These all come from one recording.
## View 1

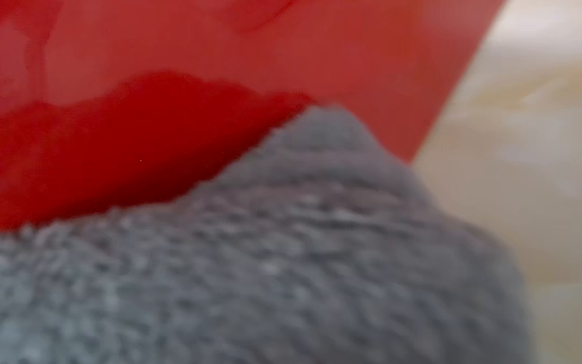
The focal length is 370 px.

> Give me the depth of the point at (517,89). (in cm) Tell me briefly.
Close to 10.8 cm.
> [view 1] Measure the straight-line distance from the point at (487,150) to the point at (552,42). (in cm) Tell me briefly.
Roughly 2.8 cm.
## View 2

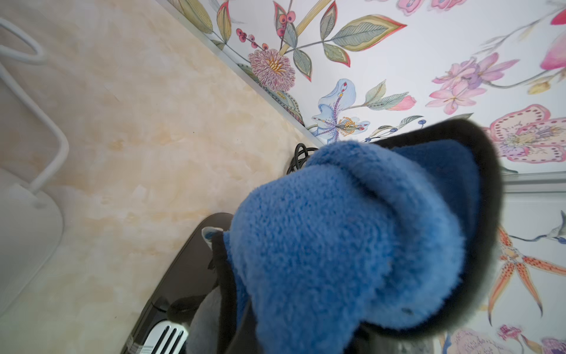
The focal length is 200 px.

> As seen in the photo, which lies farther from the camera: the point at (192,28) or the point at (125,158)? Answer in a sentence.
The more distant is the point at (192,28).
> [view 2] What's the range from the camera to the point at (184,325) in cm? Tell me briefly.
About 20.8 cm from the camera.
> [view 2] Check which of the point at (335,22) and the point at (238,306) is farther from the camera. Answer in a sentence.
I think the point at (335,22).
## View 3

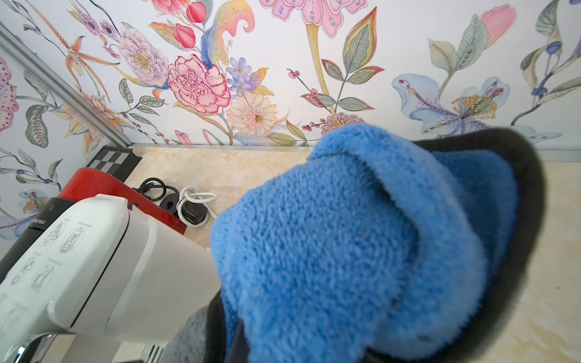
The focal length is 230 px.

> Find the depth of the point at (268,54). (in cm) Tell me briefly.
Roughly 36.0 cm.
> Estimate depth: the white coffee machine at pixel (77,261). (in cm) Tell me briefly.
Depth: 17.0 cm.
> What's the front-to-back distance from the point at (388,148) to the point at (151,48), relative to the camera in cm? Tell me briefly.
About 33.3 cm further away.
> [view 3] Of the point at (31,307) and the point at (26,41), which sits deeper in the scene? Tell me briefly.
Looks like the point at (26,41).
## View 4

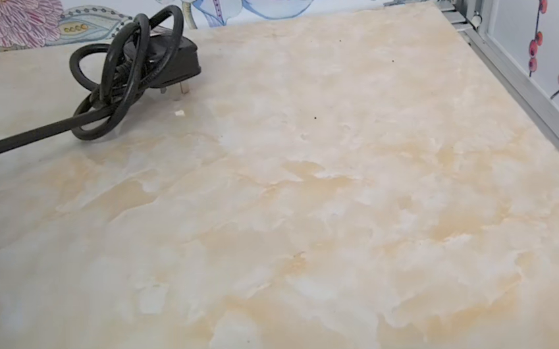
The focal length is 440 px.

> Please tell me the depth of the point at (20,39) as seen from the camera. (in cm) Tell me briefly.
About 49.5 cm.
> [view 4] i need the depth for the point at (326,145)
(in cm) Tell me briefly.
Somewhere near 31.4 cm.
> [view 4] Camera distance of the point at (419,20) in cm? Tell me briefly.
Roughly 43.1 cm from the viewpoint.
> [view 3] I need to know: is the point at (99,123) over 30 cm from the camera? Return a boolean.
true
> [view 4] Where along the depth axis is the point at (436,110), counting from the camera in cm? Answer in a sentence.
I'd estimate 32.5 cm.
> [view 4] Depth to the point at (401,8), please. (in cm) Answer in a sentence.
It's roughly 45.3 cm from the lens.
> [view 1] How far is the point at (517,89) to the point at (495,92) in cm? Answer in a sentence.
They're about 0.5 cm apart.
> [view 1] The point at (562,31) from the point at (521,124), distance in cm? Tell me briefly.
Roughly 2.3 cm.
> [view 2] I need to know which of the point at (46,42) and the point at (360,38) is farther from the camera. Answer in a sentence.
The point at (360,38) is further.
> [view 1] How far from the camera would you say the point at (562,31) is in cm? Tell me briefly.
About 10.5 cm from the camera.
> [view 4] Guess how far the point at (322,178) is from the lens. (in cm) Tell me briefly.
Maybe 29.1 cm.
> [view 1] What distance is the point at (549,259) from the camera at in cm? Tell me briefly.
Approximately 10.2 cm.
